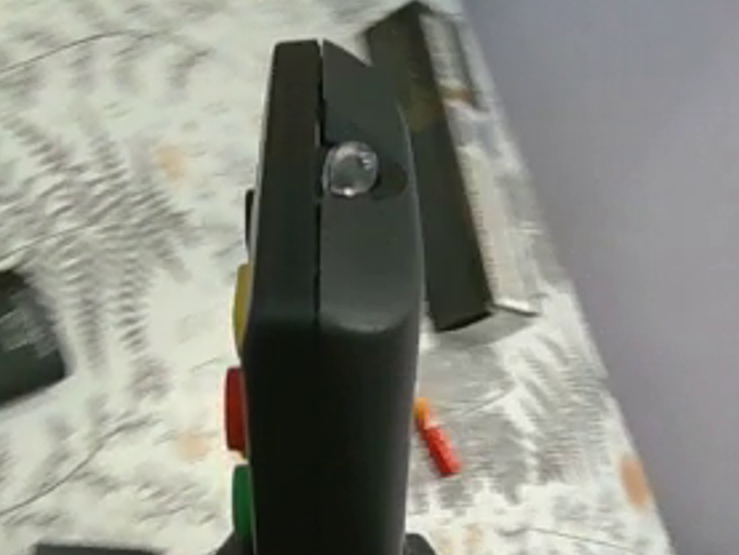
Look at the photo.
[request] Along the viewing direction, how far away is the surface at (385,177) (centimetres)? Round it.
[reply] 9 cm, roughly.
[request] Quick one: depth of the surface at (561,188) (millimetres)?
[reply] It's 779 mm away.
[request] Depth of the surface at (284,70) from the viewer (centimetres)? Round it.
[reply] It's 10 cm away.
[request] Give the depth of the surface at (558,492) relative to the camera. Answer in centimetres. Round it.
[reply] 60 cm, roughly.
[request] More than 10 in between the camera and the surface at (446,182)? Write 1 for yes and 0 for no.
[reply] 1
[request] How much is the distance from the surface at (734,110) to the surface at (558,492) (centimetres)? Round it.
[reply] Just about 29 cm.
